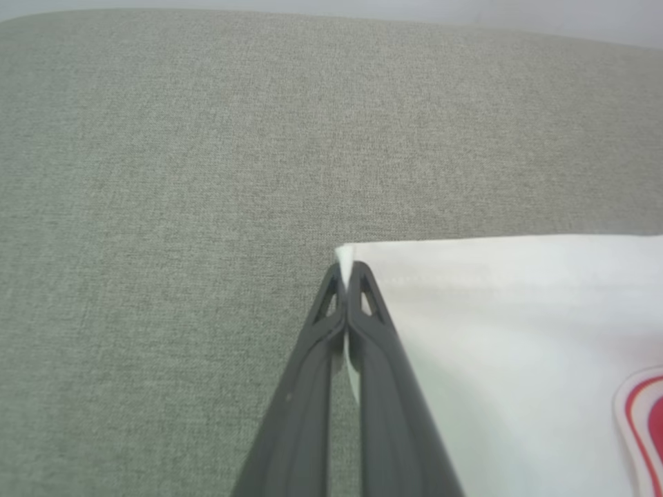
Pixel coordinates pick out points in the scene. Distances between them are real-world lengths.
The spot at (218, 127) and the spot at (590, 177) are 19.9 centimetres apart.
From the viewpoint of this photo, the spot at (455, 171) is 17.0 centimetres away.
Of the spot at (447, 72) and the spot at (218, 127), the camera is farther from the spot at (447, 72).
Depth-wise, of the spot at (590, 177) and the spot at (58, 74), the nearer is the spot at (590, 177).
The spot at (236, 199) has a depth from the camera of 16.0 centimetres.
